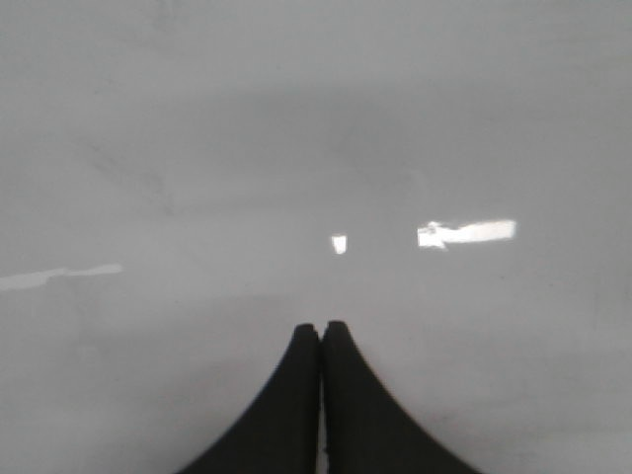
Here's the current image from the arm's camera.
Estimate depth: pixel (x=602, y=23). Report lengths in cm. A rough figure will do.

about 15 cm

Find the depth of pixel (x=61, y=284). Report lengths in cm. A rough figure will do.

about 17 cm

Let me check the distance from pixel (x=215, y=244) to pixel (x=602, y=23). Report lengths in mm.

about 139 mm

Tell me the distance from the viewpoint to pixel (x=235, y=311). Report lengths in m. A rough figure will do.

about 0.16 m

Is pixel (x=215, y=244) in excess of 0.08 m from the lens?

yes

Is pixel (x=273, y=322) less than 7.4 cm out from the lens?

no

